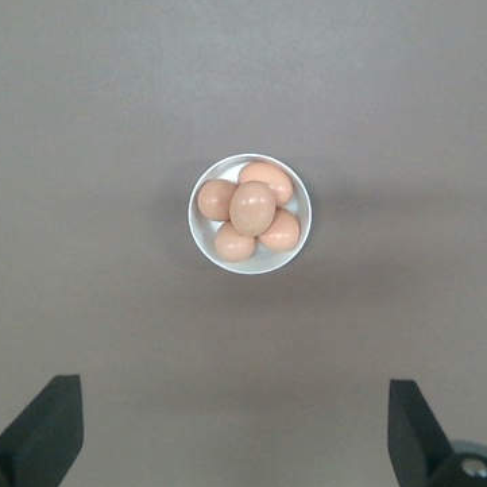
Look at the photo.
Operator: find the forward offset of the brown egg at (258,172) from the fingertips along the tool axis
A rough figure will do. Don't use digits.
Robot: Thirty-five centimetres
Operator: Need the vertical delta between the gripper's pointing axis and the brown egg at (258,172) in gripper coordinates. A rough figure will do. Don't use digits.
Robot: Up: five centimetres
